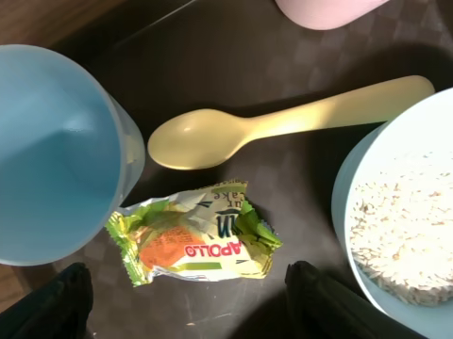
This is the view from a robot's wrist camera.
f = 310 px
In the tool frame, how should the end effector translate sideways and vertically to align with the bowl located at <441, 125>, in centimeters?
Right 12.6 cm and up 2.6 cm
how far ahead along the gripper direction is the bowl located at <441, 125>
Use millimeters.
74 mm
